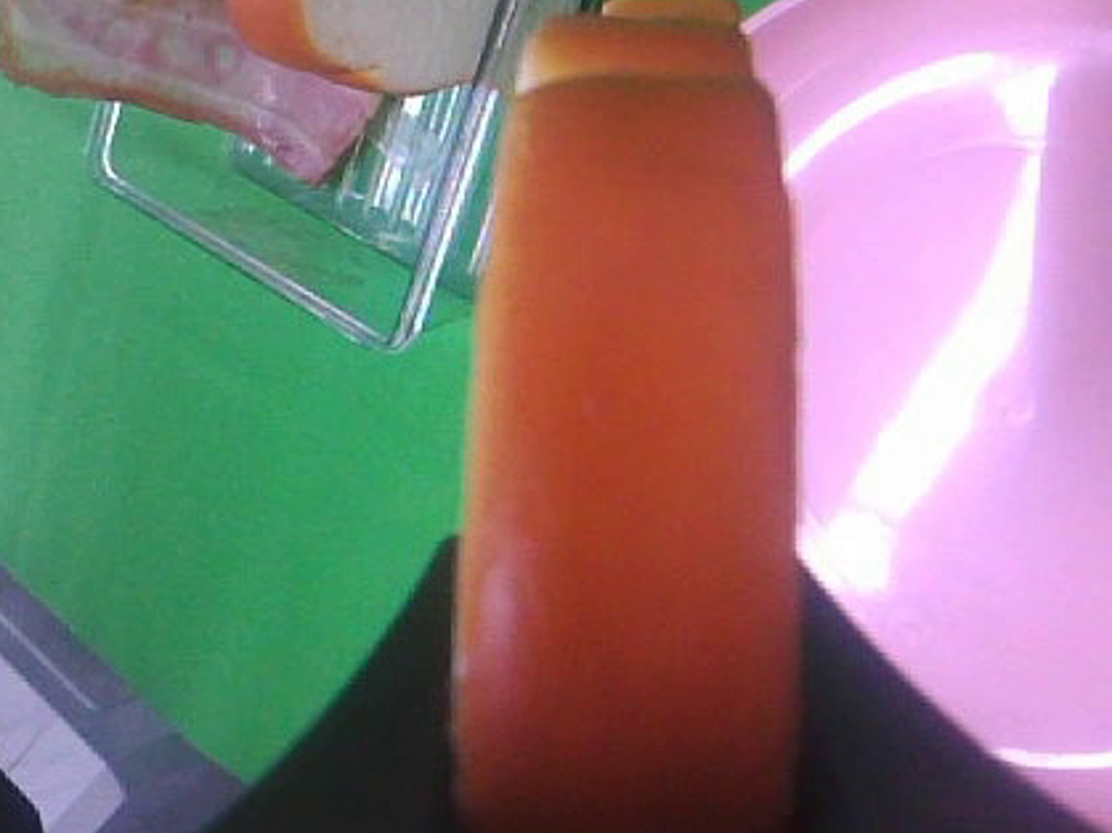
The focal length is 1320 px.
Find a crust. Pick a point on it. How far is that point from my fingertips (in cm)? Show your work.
Where the fingertips would meet: pixel (584, 621), depth ~ 12.0 cm
Crust: pixel (630, 460), depth ~ 7.8 cm
Ahead = object depth - fingertip depth = 7.8 - 12.0 = -4.2 cm
Right of the fingertips ~ 0.3 cm
Down from the fingertips ~ -2.0 cm
Straight-line distance = sqrt(ahead**2 + right**2 + down**2) = sqrt((-4.2)**2 + 0.3**2 + (-2.0)**2) = 4.7 cm
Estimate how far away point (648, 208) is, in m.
0.083
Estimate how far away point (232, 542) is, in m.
0.461
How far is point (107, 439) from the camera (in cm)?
49.2
